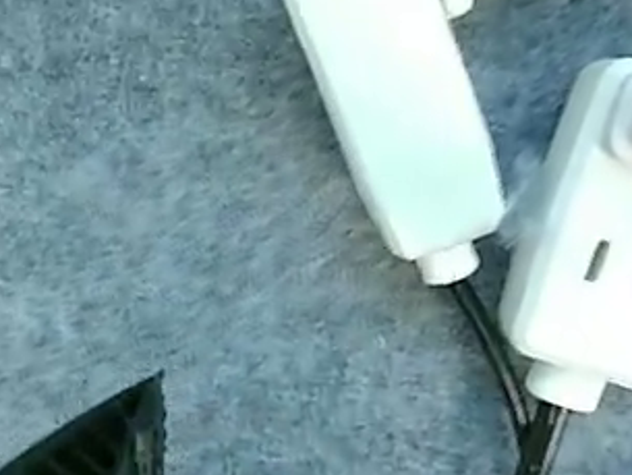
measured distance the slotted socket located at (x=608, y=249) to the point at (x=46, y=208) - 11.1 centimetres.
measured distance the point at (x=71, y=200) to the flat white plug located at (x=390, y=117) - 7.5 centimetres.
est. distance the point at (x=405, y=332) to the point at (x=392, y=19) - 6.5 centimetres.
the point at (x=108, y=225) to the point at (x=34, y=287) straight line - 2.2 centimetres.
